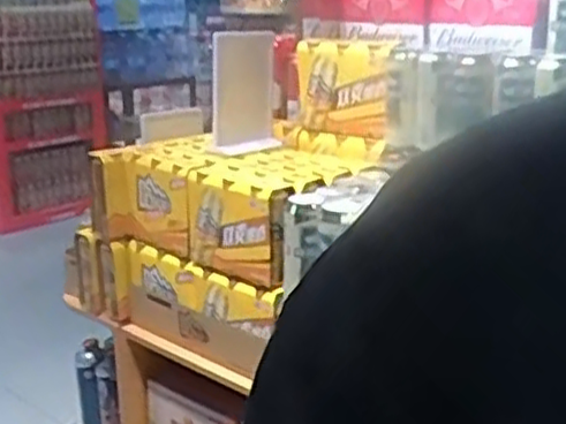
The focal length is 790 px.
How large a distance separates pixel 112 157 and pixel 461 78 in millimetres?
588

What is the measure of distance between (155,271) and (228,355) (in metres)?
0.200

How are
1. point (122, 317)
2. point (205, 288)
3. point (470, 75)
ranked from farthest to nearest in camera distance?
point (122, 317), point (205, 288), point (470, 75)

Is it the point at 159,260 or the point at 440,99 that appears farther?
the point at 159,260

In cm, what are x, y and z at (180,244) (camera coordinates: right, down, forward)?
(-16.6, 5.3, 127.1)

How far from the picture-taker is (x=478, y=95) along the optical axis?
114.0 cm

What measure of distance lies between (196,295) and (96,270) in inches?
9.86

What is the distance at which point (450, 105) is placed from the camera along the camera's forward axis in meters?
1.165

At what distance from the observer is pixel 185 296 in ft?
4.238

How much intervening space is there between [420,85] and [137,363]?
702mm

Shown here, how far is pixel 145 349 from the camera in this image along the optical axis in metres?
1.434

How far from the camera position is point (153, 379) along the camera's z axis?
4.705 ft

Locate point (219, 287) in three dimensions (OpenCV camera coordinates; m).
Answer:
(-0.099, 0.118, 1.227)

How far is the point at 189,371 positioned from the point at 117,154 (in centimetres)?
41.7

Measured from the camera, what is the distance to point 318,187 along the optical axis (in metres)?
1.161

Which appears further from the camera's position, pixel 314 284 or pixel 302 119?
pixel 302 119

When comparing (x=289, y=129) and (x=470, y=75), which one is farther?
(x=289, y=129)

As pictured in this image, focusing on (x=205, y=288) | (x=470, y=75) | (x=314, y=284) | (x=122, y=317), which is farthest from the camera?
(x=122, y=317)

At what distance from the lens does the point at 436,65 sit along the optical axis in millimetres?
1176

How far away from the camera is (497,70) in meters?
1.122

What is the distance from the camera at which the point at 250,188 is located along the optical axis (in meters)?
1.146

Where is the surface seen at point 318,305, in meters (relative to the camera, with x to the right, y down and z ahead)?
(0.015, 0.038, 0.323)

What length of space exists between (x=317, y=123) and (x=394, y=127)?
15.0 centimetres
